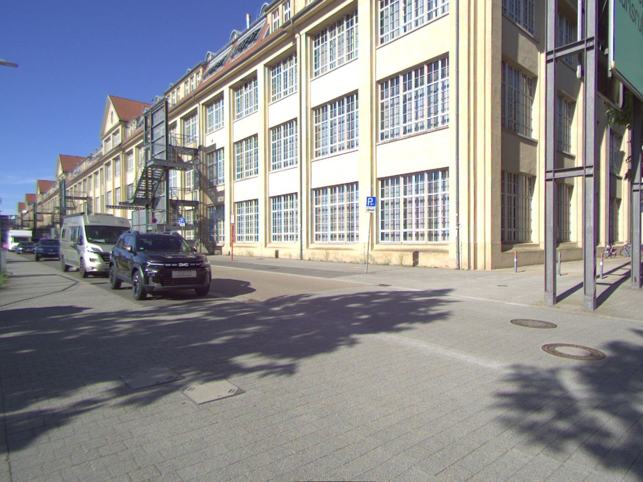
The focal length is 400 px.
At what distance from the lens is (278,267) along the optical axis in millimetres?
19263

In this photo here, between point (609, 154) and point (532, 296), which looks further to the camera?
point (609, 154)

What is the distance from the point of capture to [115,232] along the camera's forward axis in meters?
17.5

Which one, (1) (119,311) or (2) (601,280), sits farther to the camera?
(2) (601,280)

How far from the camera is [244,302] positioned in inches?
377

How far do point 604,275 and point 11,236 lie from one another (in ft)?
222

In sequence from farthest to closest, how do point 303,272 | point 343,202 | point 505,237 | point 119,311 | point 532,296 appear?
1. point 343,202
2. point 505,237
3. point 303,272
4. point 532,296
5. point 119,311

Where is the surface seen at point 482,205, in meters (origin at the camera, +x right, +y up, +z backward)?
(7.28, 1.56, -17.67)

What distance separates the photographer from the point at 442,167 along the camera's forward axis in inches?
772

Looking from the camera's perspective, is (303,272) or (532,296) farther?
(303,272)

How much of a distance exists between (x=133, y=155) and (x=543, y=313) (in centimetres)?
6226

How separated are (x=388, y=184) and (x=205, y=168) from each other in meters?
25.1

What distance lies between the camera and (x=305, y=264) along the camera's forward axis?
2063 cm

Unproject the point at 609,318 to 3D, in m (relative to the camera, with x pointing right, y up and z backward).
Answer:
(5.58, -1.45, -7.46)

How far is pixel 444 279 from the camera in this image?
44.4 ft

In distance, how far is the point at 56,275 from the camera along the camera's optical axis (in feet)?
51.5

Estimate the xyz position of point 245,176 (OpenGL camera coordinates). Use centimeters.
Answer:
(-655, 537, -3453)

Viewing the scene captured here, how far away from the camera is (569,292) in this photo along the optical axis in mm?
10602

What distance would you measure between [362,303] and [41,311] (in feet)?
21.7

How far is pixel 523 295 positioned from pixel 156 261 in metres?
9.36

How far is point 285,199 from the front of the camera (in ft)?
99.1

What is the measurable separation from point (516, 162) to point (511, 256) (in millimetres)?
6473

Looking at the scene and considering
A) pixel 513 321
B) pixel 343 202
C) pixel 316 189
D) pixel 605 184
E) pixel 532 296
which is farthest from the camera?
pixel 605 184
